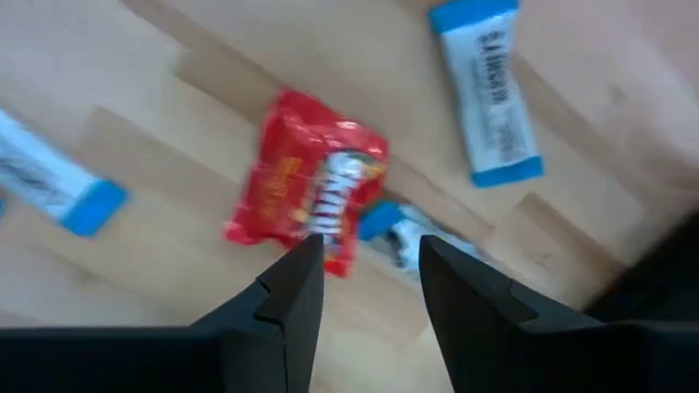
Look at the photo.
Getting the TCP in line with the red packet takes 23 mm to the left and 11 mm up.
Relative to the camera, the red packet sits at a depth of 163 mm.
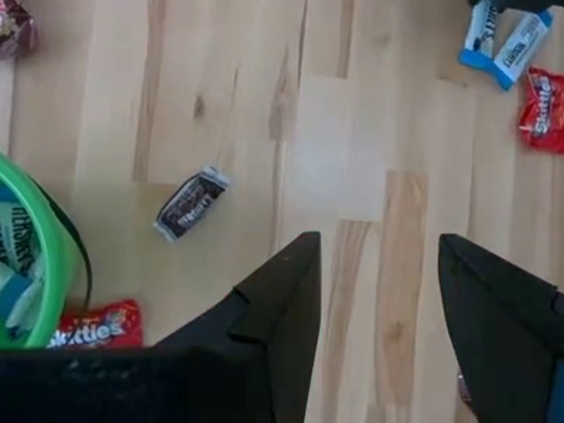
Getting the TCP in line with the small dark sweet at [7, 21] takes 261 mm to the left and 46 mm up.
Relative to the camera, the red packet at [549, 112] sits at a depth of 451 mm.
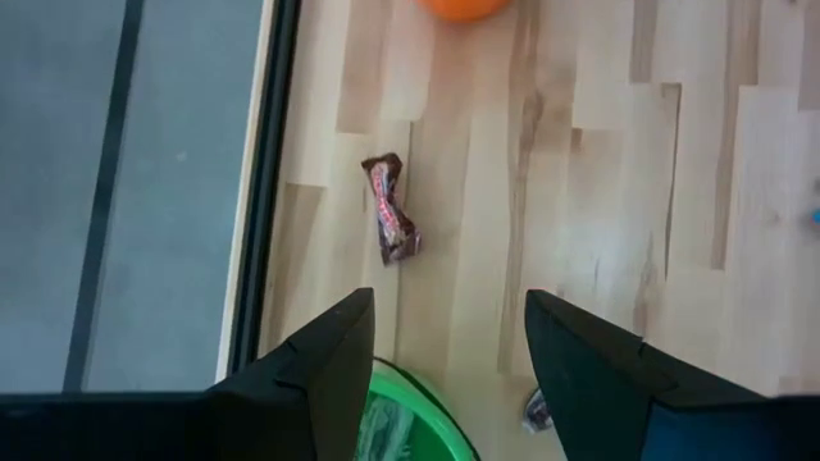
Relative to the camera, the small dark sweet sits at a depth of 363 mm.
